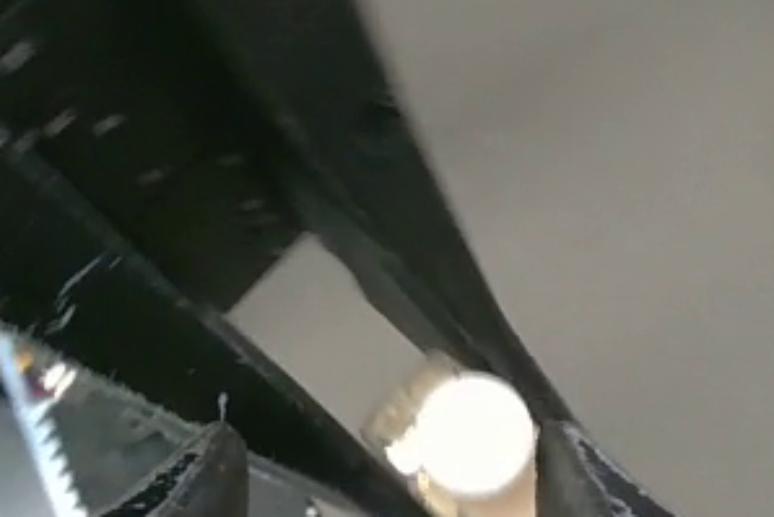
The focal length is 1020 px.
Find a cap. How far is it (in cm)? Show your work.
Position in the image: (468, 429)
Edges: (430, 392), (516, 479)
Size in the image = √((516 − 430)² + (479 − 392)²) = 122 px
Actual size ≈ 1.9 cm
Depth = focal length × actual size / size in the image = 1020 × 1.9 / 122 = 15.9 cm
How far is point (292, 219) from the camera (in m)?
0.198
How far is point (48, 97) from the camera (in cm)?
13.1
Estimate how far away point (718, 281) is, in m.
0.519
